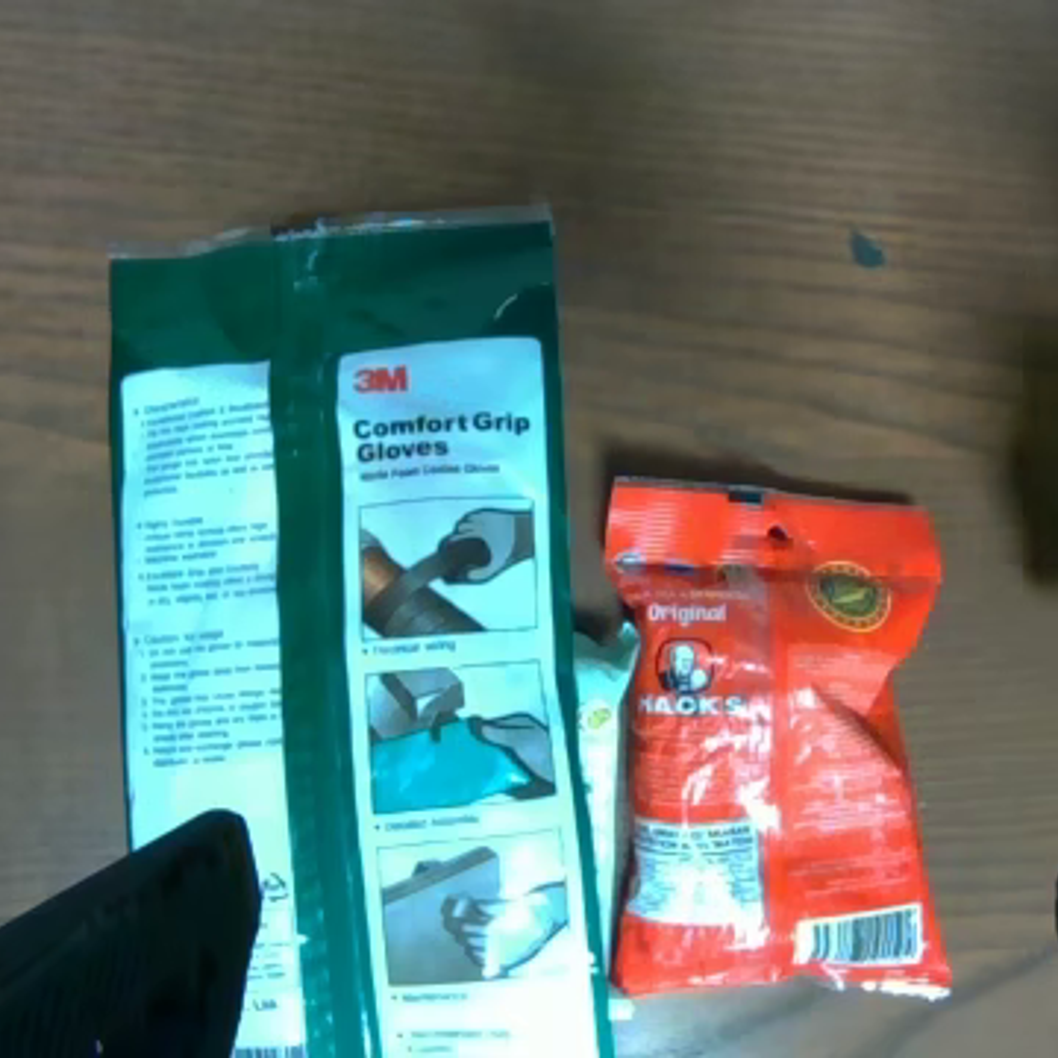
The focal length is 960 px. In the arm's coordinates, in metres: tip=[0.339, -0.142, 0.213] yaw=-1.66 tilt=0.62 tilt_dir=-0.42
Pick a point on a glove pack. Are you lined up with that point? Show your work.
Glove pack: at (412, 589)
Where the gripper would land, going straight down: (506, 726)
Offset right in the picture ≈ -0.028 m
Offset up in the picture ≈ 0.039 m
Picture right, in the arm's axes = (cos(yaw), sin(yaw)) = (cos(-1.66), sin(-1.66)) = (-0.089, -0.996)
Picture up, in the arm's axes = (-sin(yaw), cos(yaw)) = (0.996, -0.089)
Move = offset right × picture right + offset up × picture up = -0.028 × (-0.089, -0.996) + 0.039 × (0.996, -0.089) = (0.041, 0.024) m
Target = tip + move = (0.339, -0.142) + (0.041, 0.024) = (0.380, -0.118) m
Length of the move = √(0.041² + 0.024²) = 0.048 m
Lined up (within 0.02 m)? 0.048 ≥ 0.02, so no
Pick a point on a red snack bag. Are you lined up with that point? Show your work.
Red snack bag: at (756, 733)
Where the gripper would land, going straight down: (506, 726)
Offset right in the picture ≈ 0.076 m
Offset up in the picture ≈ -0.002 m
Picture right, in the arm's axes = (cos(yaw), sin(yaw)) = (cos(-1.66), sin(-1.66)) = (-0.089, -0.996)
Picture up, in the arm's axes = (-sin(yaw), cos(yaw)) = (0.996, -0.089)
Move = offset right × picture right + offset up × picture up = 0.076 × (-0.089, -0.996) + (-0.002) × (0.996, -0.089) = (-0.009, -0.076) m
Target = tip + move = (0.339, -0.142) + (-0.009, -0.076) = (0.330, -0.218) m
Length of the move = √((-0.009)² + (-0.076)²) = 0.077 m
Lined up (within 0.02 m)? 0.077 ≥ 0.02, so no
